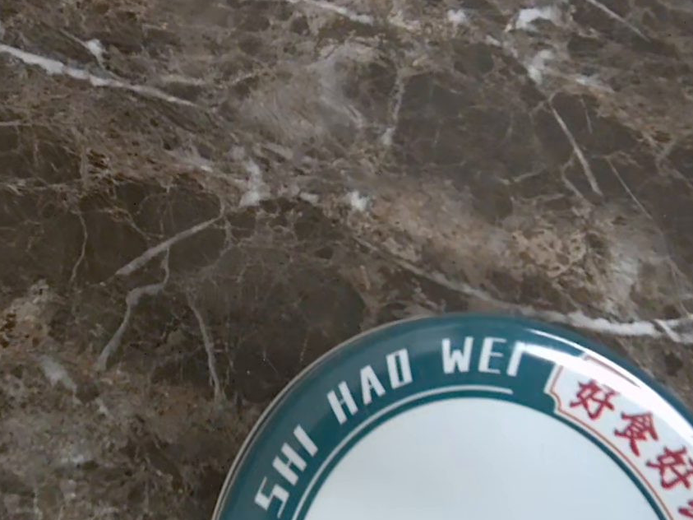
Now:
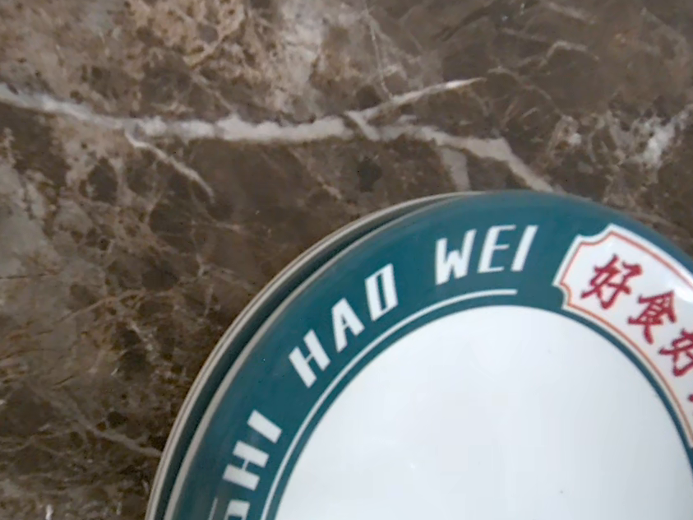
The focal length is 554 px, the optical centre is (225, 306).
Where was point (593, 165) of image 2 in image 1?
out of view
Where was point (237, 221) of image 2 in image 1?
hidden
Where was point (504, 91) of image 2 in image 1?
out of view
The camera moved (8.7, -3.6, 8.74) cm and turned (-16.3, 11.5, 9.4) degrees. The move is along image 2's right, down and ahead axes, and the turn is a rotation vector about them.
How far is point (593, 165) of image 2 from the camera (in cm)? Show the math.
Match in image 1: out of view, so can't triangulate
Depth by eye ≈ 17.9 cm
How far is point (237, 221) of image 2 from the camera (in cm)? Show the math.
Match in image 1: hidden, so can't triangulate
Depth by eye ≈ 14.7 cm
